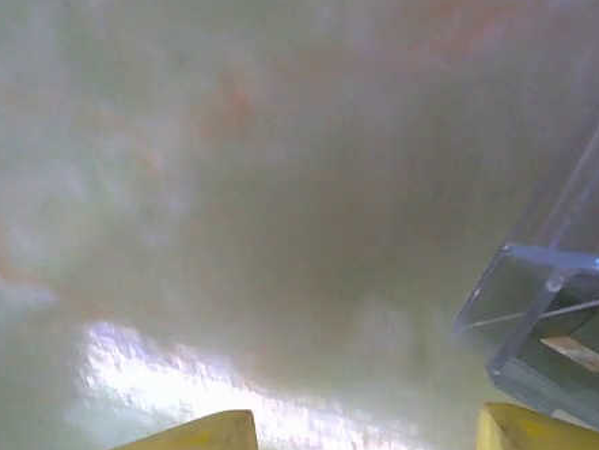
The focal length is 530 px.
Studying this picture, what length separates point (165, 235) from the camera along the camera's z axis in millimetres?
117

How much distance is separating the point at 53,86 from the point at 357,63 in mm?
64

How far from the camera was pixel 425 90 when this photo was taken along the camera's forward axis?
3.99 inches

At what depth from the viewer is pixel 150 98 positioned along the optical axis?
11.3 centimetres

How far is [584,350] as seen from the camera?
8.0 cm

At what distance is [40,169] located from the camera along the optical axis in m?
0.120

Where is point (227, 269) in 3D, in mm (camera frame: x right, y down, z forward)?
(-15, 10, 115)

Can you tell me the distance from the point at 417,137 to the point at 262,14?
3.9cm

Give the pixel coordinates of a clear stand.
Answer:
(557, 272)

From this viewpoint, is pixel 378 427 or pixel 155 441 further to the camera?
pixel 378 427

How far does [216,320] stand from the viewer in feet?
0.386

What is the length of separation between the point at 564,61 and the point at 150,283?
0.096 metres

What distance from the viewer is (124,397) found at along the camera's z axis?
12.5cm

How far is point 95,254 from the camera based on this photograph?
121 millimetres

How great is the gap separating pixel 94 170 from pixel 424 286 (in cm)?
7.4

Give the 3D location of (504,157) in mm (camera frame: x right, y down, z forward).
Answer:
(40, -13, 100)

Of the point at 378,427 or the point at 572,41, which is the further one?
the point at 378,427
